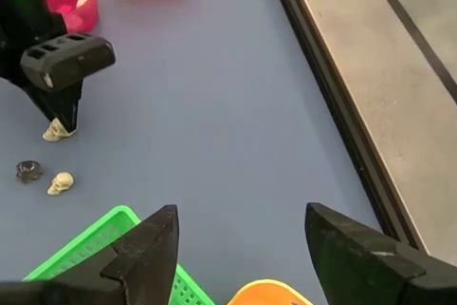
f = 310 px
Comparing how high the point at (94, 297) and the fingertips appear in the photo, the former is lower.
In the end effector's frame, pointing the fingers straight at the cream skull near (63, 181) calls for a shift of 146 mm left and 54 mm down.
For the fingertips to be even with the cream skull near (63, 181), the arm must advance 163 mm.
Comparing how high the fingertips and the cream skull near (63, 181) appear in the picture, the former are lower.
